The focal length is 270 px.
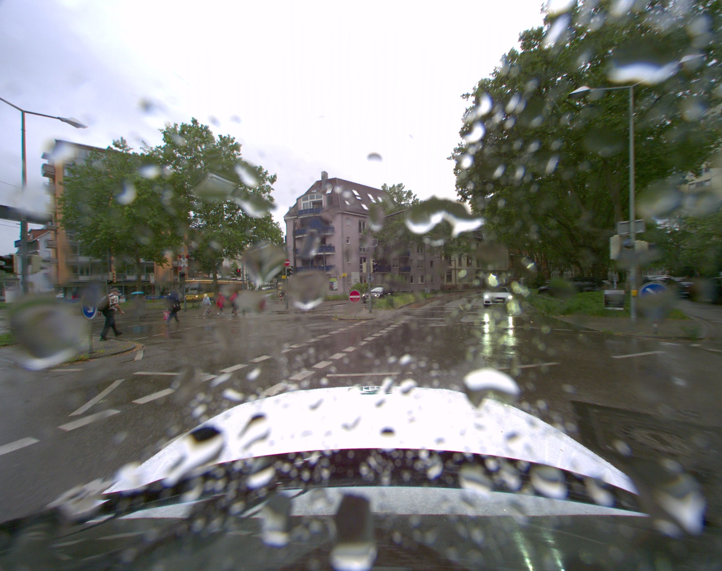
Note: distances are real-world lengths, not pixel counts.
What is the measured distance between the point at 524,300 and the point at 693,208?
6774 cm

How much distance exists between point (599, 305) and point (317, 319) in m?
13.1

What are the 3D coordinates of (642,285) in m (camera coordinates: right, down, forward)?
(8.05, 0.06, 7.88)

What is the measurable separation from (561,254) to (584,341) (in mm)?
28031

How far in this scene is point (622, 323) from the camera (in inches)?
319

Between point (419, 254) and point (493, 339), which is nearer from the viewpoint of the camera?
point (493, 339)

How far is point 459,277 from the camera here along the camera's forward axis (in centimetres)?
5764

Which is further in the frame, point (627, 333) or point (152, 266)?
point (152, 266)

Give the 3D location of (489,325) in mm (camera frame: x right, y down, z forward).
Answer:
(4619, 1534, 10106)

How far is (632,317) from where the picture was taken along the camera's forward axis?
7953 mm

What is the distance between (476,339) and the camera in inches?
299

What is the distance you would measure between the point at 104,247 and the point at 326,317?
3303cm

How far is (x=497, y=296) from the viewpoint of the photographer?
1786 centimetres

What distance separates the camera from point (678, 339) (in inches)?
285

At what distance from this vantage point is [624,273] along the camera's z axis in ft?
26.6

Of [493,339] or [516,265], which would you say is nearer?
[493,339]

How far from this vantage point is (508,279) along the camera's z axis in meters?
72.6

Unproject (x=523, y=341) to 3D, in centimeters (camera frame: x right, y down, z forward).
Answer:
(422, 153, 724)

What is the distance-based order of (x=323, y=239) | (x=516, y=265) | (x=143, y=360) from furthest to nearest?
(x=516, y=265), (x=323, y=239), (x=143, y=360)

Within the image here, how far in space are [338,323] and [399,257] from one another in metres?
27.5

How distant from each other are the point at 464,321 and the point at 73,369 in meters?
11.9

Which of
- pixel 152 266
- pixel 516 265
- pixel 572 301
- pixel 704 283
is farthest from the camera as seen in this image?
pixel 516 265

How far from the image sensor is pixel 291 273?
65.3 feet
